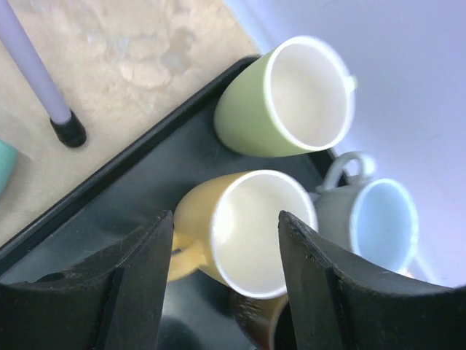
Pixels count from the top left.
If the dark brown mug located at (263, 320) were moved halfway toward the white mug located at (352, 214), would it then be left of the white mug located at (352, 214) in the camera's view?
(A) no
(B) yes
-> B
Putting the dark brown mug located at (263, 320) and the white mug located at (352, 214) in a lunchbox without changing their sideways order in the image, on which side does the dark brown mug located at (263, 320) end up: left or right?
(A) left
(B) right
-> A
